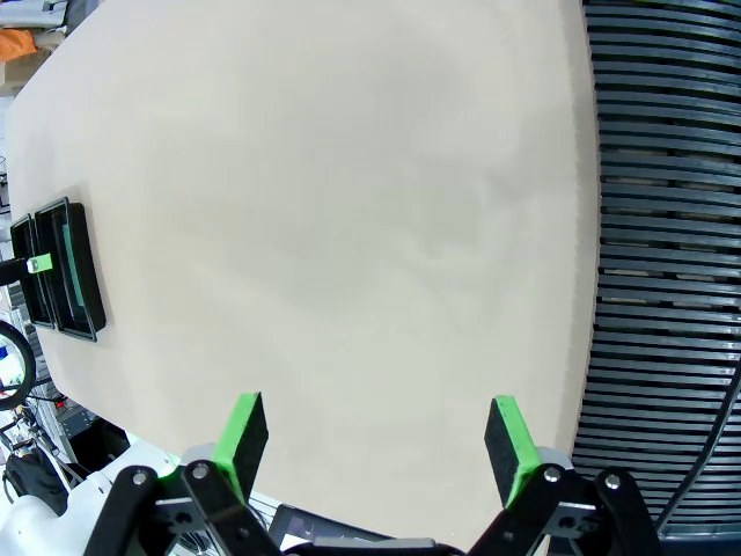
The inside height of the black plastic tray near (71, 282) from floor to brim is 26 millimetres.
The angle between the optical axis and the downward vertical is 30°.
